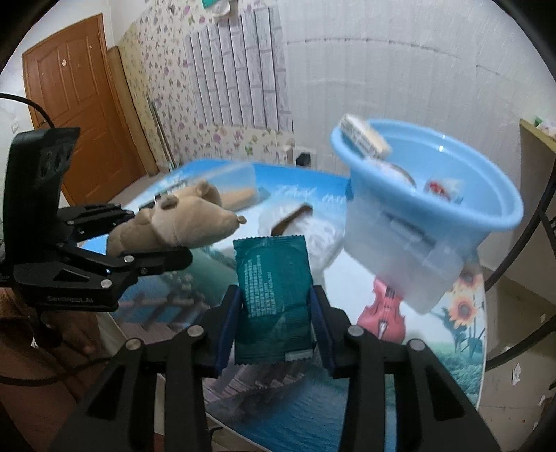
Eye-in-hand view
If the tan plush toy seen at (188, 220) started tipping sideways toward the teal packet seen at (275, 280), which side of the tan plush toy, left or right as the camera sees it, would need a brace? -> Right.
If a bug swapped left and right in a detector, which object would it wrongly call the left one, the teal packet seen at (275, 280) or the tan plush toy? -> The teal packet.
